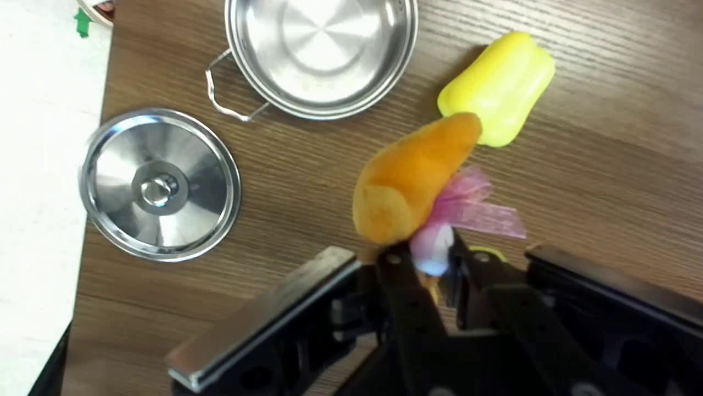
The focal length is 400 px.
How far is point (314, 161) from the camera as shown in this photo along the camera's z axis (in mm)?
268

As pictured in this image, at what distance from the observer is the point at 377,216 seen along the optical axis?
139 millimetres

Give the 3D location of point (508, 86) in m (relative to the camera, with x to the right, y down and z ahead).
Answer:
(0.085, -0.062, 0.219)

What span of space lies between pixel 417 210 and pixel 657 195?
0.802 ft

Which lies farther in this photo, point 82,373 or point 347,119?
point 82,373

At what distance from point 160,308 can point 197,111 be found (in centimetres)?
14.3

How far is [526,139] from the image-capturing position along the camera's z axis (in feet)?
0.894

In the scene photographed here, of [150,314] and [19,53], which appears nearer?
[150,314]

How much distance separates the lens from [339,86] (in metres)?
0.253

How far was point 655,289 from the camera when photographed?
0.106 metres

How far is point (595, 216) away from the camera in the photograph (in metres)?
0.290

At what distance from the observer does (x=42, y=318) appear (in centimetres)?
104.8

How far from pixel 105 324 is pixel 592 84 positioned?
376mm

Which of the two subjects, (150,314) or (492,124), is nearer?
(492,124)

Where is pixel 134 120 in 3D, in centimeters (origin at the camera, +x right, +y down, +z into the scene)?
(-13.3, -4.9, 24.7)

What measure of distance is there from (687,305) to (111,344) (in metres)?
0.333

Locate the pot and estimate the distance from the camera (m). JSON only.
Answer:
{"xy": [321, 50], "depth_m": 0.248}

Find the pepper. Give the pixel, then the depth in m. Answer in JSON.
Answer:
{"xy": [501, 84], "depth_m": 0.220}

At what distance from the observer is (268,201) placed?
10.73 inches
